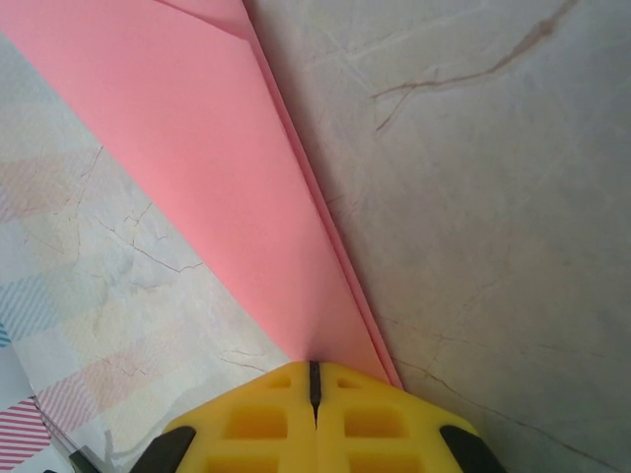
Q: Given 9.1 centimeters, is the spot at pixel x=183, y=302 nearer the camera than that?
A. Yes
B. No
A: B
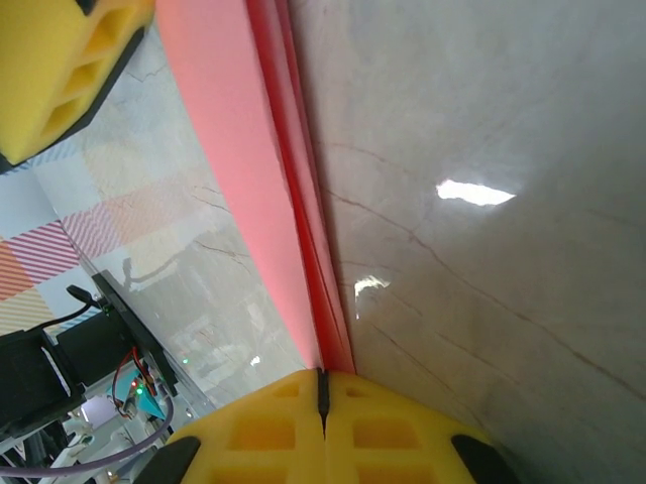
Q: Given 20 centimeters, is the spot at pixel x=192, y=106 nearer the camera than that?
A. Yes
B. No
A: A
